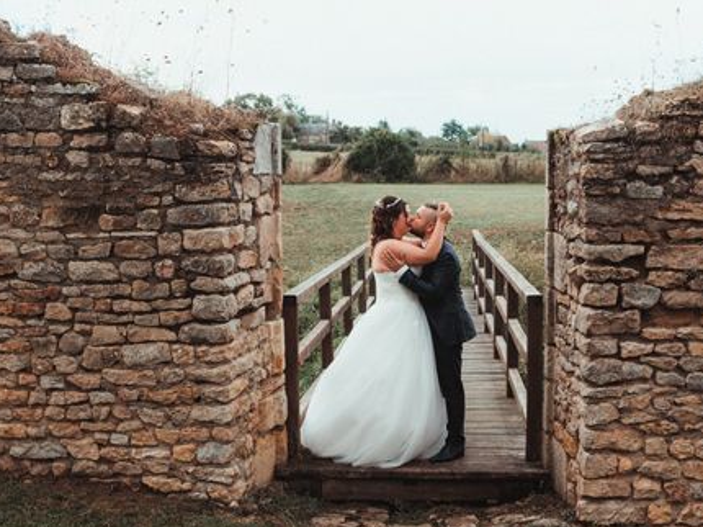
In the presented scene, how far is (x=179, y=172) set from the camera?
6247 millimetres

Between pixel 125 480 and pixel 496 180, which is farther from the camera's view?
pixel 496 180

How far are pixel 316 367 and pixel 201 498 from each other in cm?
577

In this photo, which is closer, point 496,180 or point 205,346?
point 205,346

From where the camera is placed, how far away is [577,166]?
6.24 metres

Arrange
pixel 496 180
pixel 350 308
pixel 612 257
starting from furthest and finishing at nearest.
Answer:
pixel 496 180
pixel 350 308
pixel 612 257

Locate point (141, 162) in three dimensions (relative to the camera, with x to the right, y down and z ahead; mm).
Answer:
(-1319, -631, 6242)

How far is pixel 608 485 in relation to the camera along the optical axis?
6.10 m

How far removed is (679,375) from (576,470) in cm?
89

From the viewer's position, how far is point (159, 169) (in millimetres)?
6252

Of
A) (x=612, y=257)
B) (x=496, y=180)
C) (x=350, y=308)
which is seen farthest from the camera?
(x=496, y=180)

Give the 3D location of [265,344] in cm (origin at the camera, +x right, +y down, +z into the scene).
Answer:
(-61, 57, 714)

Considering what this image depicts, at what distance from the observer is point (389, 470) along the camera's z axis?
714 centimetres

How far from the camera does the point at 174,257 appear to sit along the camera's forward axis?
20.6ft

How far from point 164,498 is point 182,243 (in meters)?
1.61

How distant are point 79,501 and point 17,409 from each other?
2.41 feet

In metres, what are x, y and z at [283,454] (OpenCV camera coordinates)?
(-0.49, 1.38, 7.31)

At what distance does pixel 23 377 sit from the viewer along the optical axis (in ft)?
20.9

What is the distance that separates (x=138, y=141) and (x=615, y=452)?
3.47 metres

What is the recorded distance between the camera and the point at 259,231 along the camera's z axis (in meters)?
6.91

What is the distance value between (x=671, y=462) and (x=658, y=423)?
25 centimetres

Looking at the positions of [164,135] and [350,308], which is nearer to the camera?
[164,135]

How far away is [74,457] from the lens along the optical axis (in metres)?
6.39
